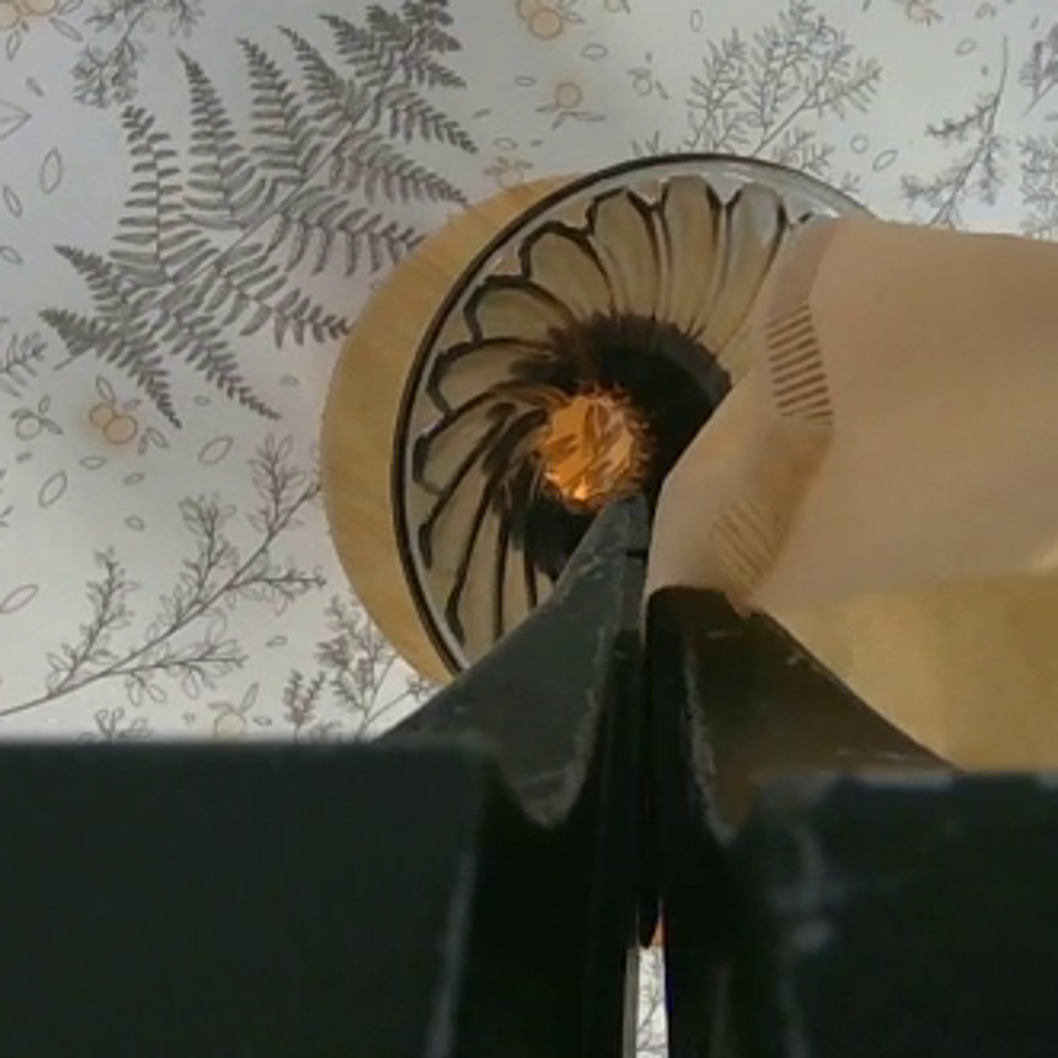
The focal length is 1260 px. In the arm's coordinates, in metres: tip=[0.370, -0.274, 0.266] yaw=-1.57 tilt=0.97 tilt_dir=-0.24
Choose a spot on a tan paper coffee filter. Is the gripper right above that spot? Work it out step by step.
Tan paper coffee filter: pixel (963, 465)
Where the gripper would land: (651, 530)
Error right in the image: about 0.022 m
Error up in the image: about 0.008 m
Image right, in the arm's axes = (cos(yaw), sin(yaw)) = (cos(-1.57), sin(-1.57)) = (0.001, -1.000)
Image up, in the arm's axes = (-sin(yaw), cos(yaw)) = (1.000, 0.001)
Move = error right * image right + error up * image up = 0.022 * (0.001, -1.000) + 0.008 * (1.000, 0.001) = (0.008, -0.022) m
Target = tip + move = (0.370, -0.274) + (0.008, -0.022) = (0.378, -0.296) m
Distance to move = sqrt(0.008^2 + (-0.022)^2) = 0.023 m
Lined up (within 0.02 m)? 0.023 >= 0.02, so no
